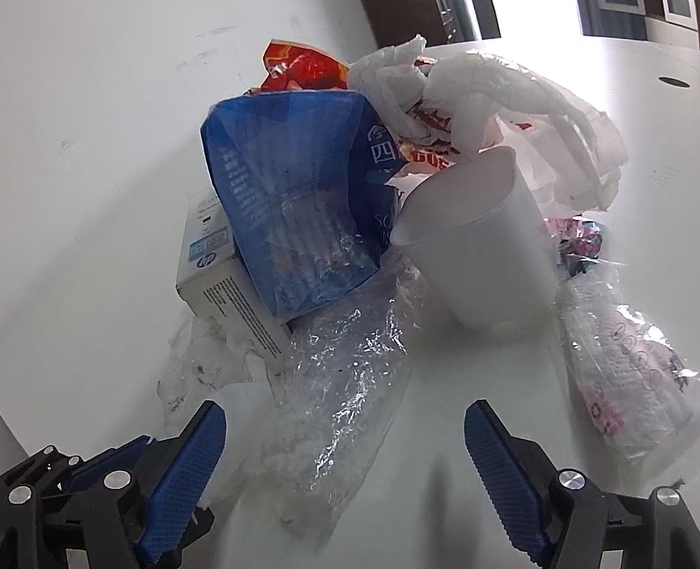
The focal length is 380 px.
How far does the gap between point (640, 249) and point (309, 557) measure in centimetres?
23.8

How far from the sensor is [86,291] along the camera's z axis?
40.4 cm

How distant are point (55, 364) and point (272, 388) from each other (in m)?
0.295

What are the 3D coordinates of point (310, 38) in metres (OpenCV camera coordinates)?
(-0.168, -1.091, 1.386)

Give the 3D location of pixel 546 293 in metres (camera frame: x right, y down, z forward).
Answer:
(0.093, 0.003, 0.160)

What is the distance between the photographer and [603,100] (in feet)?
1.141

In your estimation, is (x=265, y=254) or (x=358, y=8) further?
(x=358, y=8)

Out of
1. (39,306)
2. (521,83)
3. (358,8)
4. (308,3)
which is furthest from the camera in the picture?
(358,8)

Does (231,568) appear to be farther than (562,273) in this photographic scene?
No

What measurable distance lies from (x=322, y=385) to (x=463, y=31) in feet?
10.501

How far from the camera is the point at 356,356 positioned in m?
0.187

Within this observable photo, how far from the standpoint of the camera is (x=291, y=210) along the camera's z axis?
155 mm

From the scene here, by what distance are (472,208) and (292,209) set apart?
2.90 inches

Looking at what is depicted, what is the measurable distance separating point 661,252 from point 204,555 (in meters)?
0.294

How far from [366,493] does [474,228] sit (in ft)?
0.371

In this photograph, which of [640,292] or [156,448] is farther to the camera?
[640,292]

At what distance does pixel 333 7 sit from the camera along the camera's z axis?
5.056 ft

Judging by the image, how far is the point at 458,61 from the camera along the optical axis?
124mm

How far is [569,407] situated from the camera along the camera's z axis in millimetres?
130

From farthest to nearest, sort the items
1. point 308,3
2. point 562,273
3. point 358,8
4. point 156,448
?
point 358,8 → point 308,3 → point 562,273 → point 156,448

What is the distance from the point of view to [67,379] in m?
0.270

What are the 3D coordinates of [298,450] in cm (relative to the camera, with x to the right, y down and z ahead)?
(-2.4, 7.5, 15.8)

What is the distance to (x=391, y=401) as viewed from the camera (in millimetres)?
163
